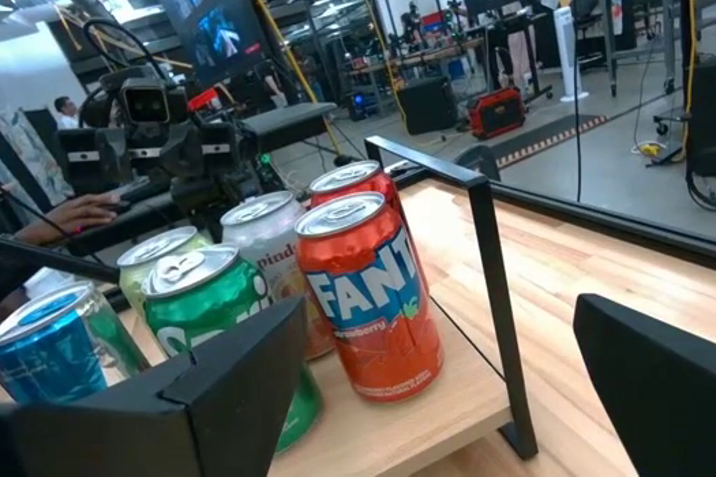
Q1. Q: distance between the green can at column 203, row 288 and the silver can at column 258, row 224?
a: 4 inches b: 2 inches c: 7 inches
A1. a: 4 inches

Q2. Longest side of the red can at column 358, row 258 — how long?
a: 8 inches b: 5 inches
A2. b: 5 inches

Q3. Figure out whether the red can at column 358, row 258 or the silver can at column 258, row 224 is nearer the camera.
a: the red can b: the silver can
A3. a: the red can

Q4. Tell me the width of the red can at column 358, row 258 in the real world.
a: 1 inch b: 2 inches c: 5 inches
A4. b: 2 inches

